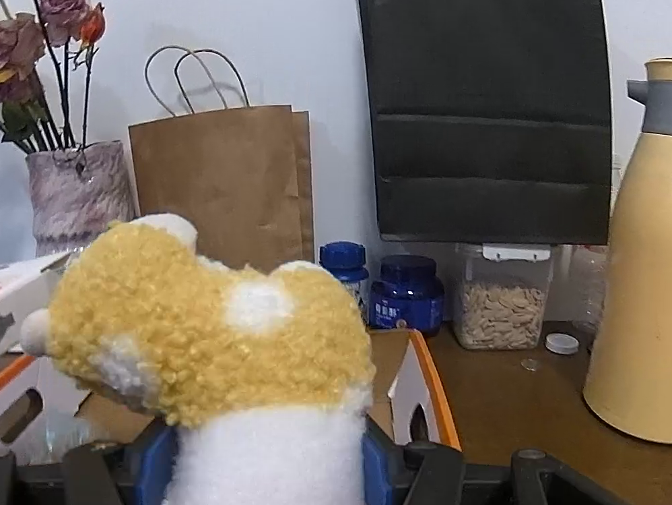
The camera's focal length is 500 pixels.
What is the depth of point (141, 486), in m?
0.091
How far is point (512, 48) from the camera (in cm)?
40.6
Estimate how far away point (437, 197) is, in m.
0.466
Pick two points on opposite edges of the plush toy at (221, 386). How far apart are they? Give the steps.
Physical span ≈ 8.1 cm
Opposite edges: (79, 382), (370, 392)
Span in the image = √((370 - 79)² + (392 - 382)²) = 291 px
